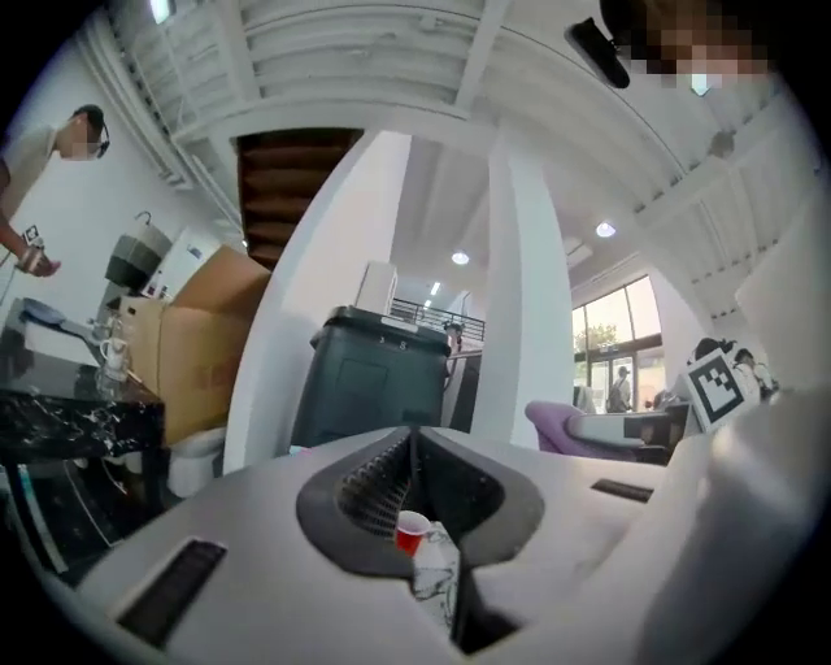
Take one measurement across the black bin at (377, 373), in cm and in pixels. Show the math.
Real span: about 49.8 cm
Opposite edges: (309, 373), (441, 401)
Span in pixels = sqrt((441 - 309)^2 + (401 - 373)^2) = 135 px
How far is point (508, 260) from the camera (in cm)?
63.1
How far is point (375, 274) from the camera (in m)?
1.833
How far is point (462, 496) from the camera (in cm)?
6.8
